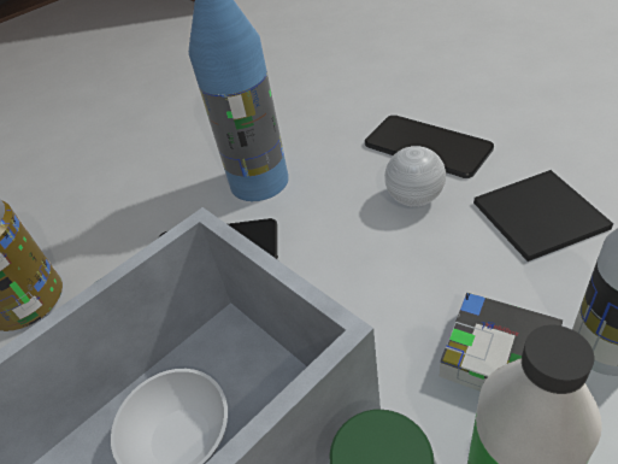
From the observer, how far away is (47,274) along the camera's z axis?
570 mm

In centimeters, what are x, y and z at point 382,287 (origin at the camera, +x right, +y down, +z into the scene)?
(7.3, 5.6, 54.8)

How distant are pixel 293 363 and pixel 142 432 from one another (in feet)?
0.463

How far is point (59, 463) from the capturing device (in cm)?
45.8

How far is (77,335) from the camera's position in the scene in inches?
17.07

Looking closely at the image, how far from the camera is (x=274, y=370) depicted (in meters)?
0.494

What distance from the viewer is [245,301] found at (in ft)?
1.694

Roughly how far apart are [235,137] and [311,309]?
268 mm

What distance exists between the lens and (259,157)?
2.039ft

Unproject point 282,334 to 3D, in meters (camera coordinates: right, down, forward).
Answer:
(-0.024, 0.092, 0.490)

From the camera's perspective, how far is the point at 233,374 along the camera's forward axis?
19.58 inches

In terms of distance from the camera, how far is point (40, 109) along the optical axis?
2.971 ft

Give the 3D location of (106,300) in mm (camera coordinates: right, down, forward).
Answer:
(-165, 56, 439)

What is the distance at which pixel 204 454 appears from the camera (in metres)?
0.439
